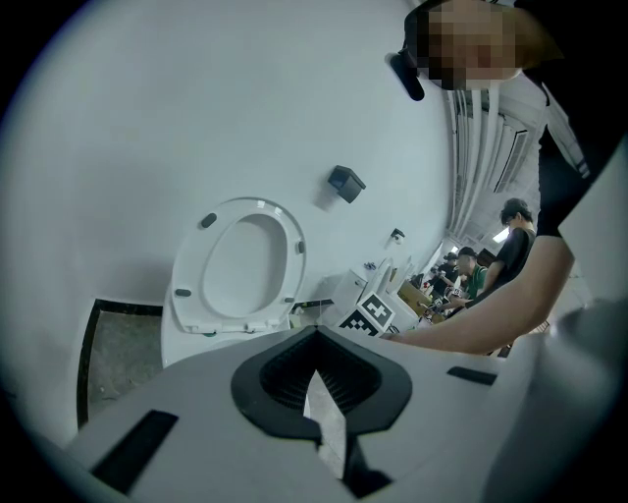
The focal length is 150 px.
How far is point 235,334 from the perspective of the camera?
1.372 feet

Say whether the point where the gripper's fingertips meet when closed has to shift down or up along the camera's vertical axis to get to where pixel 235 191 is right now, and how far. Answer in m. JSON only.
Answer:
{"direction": "up", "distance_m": 0.291}

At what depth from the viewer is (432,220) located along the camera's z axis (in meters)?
2.499

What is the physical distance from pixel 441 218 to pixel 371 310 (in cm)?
420.8

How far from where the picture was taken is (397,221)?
1534mm

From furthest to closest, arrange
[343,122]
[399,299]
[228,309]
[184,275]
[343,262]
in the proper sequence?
[399,299]
[343,262]
[343,122]
[228,309]
[184,275]

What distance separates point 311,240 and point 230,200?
2.143 ft

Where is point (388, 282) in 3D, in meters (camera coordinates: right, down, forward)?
(0.667, 0.298, 1.255)

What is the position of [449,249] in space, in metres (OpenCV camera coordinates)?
(5.435, -0.032, 4.756)

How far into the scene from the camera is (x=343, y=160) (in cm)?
74.1

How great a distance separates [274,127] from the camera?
476mm

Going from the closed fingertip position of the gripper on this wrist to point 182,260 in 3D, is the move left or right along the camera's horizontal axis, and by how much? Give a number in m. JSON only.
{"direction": "left", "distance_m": 0.308}

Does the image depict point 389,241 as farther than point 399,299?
No

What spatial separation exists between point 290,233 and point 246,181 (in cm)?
32.9

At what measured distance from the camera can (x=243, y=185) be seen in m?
0.541

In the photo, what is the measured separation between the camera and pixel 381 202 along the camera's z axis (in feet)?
3.814

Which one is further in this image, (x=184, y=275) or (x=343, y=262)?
(x=343, y=262)

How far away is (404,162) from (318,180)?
3.039 ft

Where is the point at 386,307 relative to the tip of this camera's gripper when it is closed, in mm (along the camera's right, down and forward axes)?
(122, 53, 135)

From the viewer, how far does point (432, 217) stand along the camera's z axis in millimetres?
2403

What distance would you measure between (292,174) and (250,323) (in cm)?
63.5

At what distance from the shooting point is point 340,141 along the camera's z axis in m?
0.664

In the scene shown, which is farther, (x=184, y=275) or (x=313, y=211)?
(x=313, y=211)

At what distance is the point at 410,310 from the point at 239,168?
93.69 inches

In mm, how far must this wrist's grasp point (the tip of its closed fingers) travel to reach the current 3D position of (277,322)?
462

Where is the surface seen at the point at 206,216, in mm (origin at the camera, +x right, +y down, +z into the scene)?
(-239, -73, 281)

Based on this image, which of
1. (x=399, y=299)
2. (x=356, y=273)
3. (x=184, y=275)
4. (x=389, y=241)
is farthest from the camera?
(x=399, y=299)
